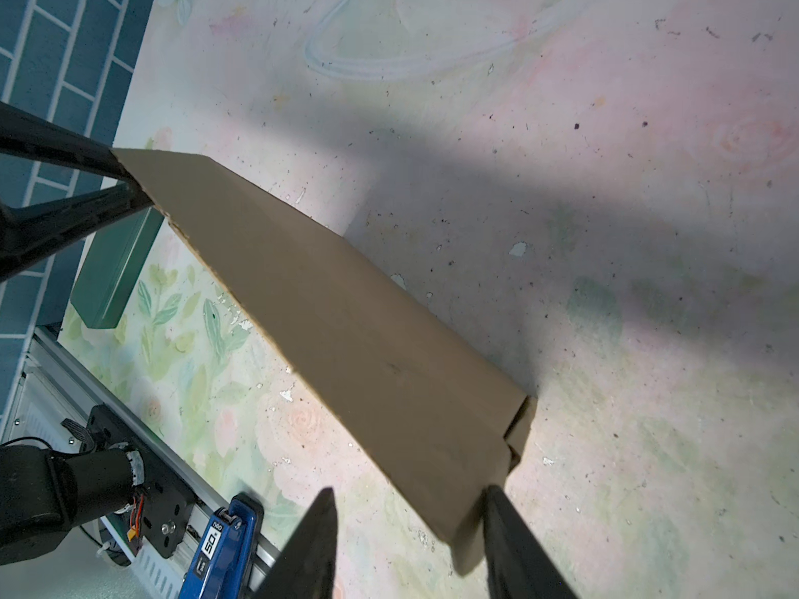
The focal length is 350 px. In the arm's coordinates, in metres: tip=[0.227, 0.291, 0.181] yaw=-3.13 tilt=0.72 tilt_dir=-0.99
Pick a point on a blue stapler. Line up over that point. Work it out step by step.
Blue stapler: at (220, 568)
Spot straight below the gripper: (503, 410)
Offset right in the image ≈ -0.242 m
Offset up in the image ≈ -0.136 m
Image right, in the arm's axes = (cos(yaw), sin(yaw)) = (cos(-3.13), sin(-3.13)) = (-1.000, -0.012)
Image up, in the arm's axes = (-sin(yaw), cos(yaw)) = (0.012, -1.000)
Move = offset right * image right + offset up * image up = -0.242 * (-1.000, -0.012) + (-0.136) * (0.012, -1.000) = (0.240, 0.139) m
Goal = tip + move = (0.227, 0.291) + (0.240, 0.139) = (0.467, 0.430) m
Distance to move = sqrt(0.240^2 + 0.139^2) = 0.277 m
Lined up before moving (within 0.02 m)? 0.277 >= 0.02, so no
